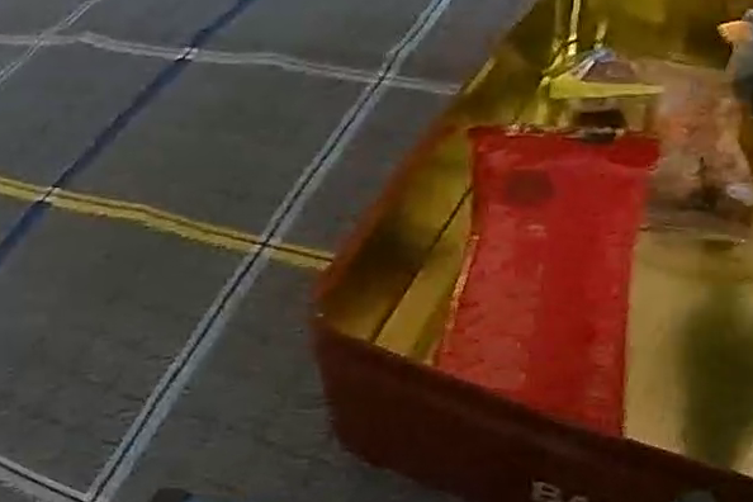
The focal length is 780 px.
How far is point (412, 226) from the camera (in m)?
0.23
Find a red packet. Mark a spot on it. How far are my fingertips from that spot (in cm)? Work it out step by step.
Where the fingertips would meet: at (430, 491), depth ≈ 13.1 cm
Red packet: at (540, 308), depth ≈ 21.4 cm
Ahead = object depth − fingertip depth = 21.4 − 13.1 = 8.3 cm
Right of the fingertips ≈ 3.0 cm
Down from the fingertips ≈ -2.9 cm
Distance = √(ahead² + right² + down²) = √(8.3² + 3.0² + (-2.9)²) = 9.3 cm
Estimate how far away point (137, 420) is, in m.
0.22
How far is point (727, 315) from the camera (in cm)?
24.3
